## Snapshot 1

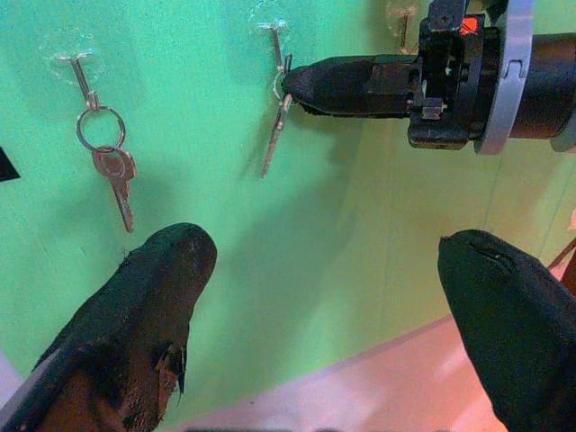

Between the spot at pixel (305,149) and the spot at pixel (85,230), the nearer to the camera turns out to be the spot at pixel (85,230).
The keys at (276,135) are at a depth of 222 millimetres.
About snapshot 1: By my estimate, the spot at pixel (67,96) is 171 millimetres from the camera.
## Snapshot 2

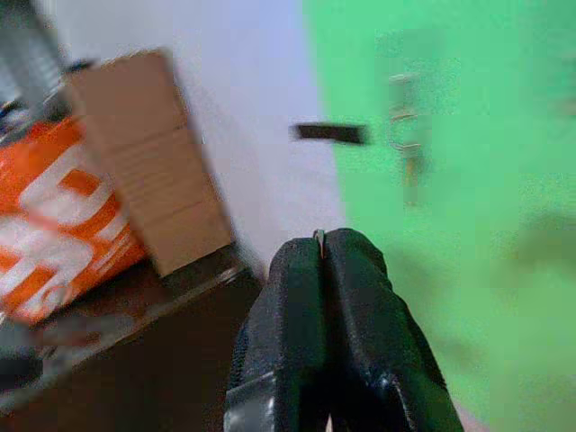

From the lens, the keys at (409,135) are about 235 millimetres away.
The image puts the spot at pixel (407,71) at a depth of 217 millimetres.
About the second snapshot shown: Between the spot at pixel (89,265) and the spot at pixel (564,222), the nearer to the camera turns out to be the spot at pixel (564,222).
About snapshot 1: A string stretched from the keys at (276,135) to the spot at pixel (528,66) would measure 129 millimetres.
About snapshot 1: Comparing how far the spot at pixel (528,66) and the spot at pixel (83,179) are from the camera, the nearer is the spot at pixel (528,66).
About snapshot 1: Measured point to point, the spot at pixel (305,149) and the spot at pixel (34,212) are 155 millimetres apart.
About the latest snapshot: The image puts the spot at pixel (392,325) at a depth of 61 millimetres.
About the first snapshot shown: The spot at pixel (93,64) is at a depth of 170 millimetres.
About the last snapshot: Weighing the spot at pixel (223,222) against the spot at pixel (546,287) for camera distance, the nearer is the spot at pixel (546,287).
